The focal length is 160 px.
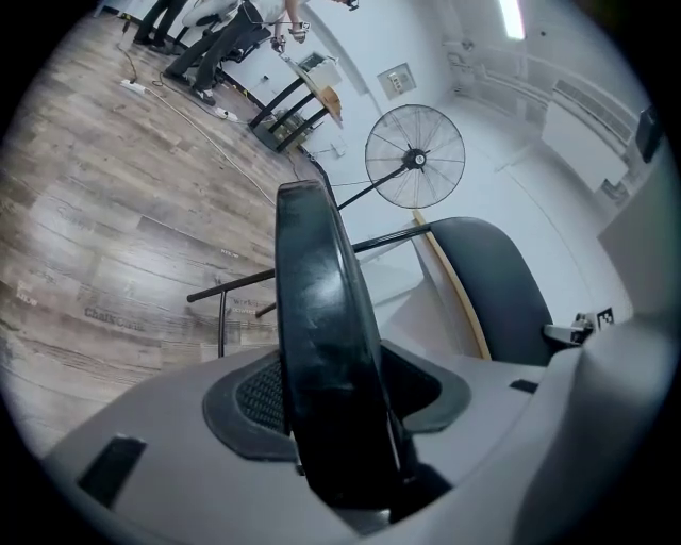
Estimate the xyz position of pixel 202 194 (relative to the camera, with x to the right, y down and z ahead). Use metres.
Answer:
(-0.678, -0.370, 0.616)

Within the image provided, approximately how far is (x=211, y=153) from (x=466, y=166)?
253.6 centimetres

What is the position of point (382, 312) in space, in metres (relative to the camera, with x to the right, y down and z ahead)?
(0.434, 0.438, 1.523)

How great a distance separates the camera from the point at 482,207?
1281 mm

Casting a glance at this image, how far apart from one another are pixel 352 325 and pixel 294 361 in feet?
0.137

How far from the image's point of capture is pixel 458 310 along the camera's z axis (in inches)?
16.76

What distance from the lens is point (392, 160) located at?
3.450ft

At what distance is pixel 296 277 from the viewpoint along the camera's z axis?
0.101 metres

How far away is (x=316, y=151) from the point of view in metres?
2.516

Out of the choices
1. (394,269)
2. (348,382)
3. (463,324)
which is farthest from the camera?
(394,269)

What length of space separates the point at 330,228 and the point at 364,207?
2173 mm

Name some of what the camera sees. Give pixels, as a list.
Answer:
- black padded seat [494, 283]

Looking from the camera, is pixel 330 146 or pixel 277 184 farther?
pixel 330 146

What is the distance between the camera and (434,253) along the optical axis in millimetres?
514

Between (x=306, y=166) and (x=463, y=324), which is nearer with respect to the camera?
(x=463, y=324)

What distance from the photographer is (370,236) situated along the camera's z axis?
1907 millimetres

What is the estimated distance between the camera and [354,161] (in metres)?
2.510

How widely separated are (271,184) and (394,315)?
5.272 feet
